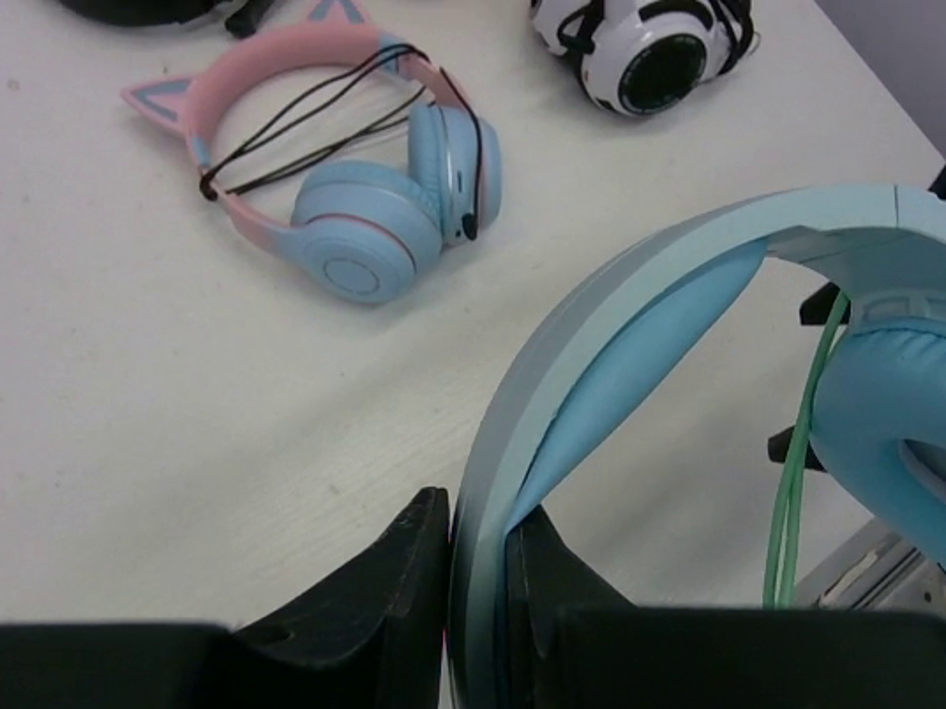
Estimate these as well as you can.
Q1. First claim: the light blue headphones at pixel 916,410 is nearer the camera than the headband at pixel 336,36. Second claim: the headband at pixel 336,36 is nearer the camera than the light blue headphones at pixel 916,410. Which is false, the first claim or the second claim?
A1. The second claim

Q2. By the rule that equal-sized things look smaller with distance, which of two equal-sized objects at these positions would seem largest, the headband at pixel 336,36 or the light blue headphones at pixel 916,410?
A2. The light blue headphones

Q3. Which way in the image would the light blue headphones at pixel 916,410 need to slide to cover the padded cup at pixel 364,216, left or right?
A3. Left

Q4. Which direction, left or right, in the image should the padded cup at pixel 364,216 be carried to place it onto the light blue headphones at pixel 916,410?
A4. Right

